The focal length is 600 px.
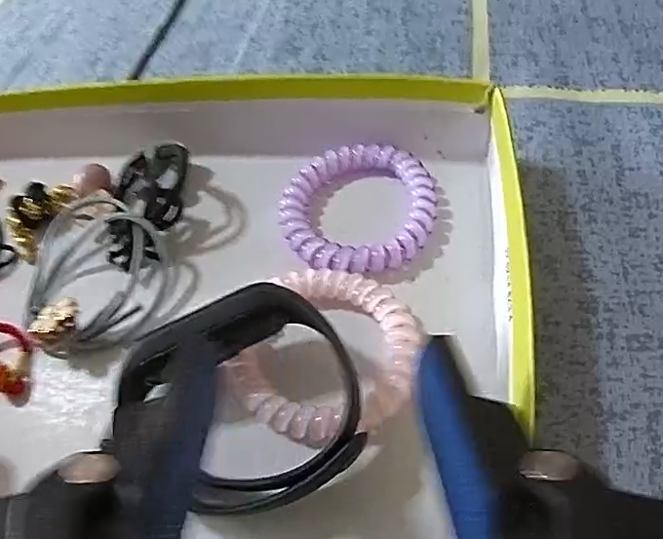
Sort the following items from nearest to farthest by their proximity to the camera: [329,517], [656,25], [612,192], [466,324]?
[329,517], [466,324], [612,192], [656,25]

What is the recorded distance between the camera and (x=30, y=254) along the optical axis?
7.90 inches

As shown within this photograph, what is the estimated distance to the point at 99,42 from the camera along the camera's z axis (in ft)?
0.921

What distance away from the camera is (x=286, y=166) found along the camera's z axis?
212 millimetres

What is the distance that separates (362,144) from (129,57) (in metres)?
0.140

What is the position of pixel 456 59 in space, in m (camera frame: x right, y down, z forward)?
(0.053, -0.087, 0.237)

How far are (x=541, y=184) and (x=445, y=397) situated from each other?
118 mm

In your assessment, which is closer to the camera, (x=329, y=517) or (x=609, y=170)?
(x=329, y=517)

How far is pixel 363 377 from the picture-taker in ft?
0.537

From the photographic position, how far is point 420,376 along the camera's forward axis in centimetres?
11.5

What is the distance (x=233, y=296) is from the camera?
15.0 cm

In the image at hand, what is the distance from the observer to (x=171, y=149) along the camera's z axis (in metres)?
0.200

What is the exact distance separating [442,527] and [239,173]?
0.138 metres

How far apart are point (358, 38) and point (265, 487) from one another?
195 mm

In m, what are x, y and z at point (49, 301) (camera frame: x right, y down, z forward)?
(-0.096, 0.013, 0.189)

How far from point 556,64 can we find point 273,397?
0.579 ft

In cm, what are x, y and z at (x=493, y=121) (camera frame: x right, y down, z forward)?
(5.2, -4.7, 18.3)

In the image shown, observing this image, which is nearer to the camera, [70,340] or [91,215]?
[70,340]

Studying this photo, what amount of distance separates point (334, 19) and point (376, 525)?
21.6cm

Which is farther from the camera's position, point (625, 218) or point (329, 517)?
point (625, 218)

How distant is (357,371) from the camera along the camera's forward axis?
165mm

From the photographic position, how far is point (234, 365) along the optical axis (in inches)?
6.46

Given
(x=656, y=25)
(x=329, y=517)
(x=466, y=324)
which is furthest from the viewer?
(x=656, y=25)
